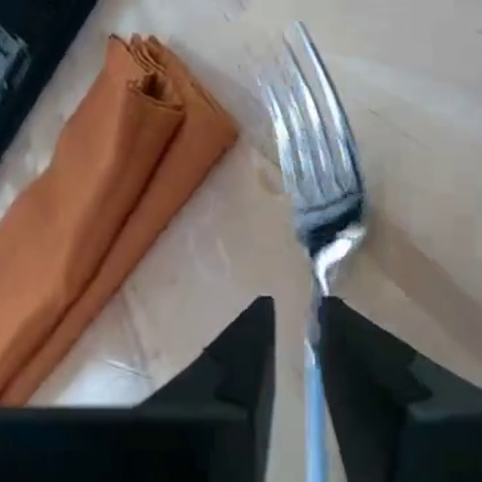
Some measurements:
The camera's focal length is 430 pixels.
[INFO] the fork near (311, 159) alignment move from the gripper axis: Right: 1cm; up: 3cm.
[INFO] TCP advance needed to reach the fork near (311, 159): 6cm.
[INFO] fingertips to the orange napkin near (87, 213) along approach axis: 10cm.
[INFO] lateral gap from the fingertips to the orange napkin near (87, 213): Left: 9cm.
